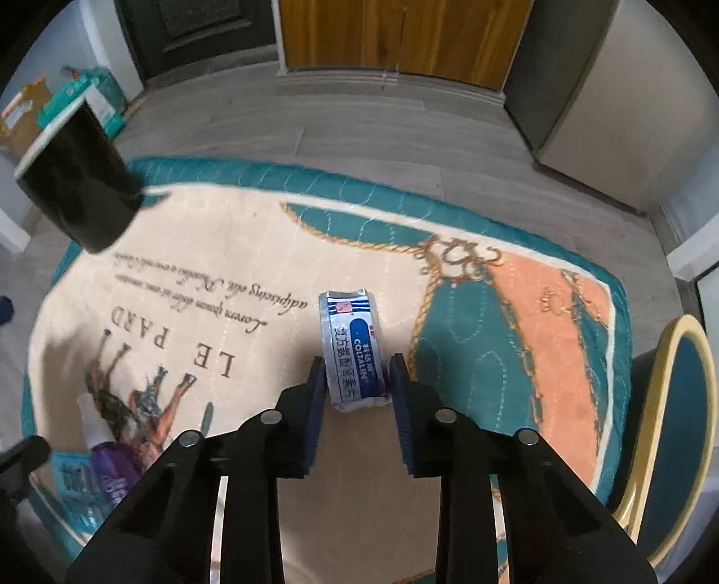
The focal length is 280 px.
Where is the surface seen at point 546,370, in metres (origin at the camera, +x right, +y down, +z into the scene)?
(0.107, 0.042, 0.129)

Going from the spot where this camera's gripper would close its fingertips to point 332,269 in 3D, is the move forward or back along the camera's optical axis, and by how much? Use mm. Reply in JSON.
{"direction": "forward", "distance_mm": 21}

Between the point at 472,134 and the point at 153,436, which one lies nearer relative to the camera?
the point at 153,436

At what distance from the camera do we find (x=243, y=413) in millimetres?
123

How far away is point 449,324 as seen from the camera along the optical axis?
0.141 metres

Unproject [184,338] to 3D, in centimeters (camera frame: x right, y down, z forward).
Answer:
(-10.0, 2.3, 13.5)

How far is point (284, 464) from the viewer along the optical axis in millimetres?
62

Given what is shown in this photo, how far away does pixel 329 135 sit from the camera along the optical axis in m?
0.532

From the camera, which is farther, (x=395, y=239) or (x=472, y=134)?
(x=472, y=134)

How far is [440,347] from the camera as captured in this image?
0.449 feet

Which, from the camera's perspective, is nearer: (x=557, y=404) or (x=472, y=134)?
(x=557, y=404)

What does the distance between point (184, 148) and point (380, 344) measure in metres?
0.737

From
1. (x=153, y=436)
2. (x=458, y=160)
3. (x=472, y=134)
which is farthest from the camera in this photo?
(x=472, y=134)

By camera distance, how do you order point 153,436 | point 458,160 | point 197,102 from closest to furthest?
1. point 153,436
2. point 458,160
3. point 197,102

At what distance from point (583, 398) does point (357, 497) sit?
0.142 meters

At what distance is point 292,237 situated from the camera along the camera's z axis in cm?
15.7

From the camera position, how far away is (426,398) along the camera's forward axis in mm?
88

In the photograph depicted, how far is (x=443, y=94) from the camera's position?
0.585 meters

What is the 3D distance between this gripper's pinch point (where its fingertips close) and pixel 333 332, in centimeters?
2.4

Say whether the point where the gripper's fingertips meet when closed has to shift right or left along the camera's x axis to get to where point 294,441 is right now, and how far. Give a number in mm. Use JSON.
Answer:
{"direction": "left", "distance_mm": 20}

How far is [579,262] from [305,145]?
1.789ft

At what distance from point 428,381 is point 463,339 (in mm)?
29

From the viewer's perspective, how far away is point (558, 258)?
151mm

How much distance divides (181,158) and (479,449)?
0.903 feet

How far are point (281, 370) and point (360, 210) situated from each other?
10.3cm

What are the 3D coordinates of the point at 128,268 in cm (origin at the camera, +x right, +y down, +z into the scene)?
(-17.0, -2.1, 14.9)

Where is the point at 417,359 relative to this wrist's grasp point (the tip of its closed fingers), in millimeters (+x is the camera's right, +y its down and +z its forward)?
(28, -5, 6)
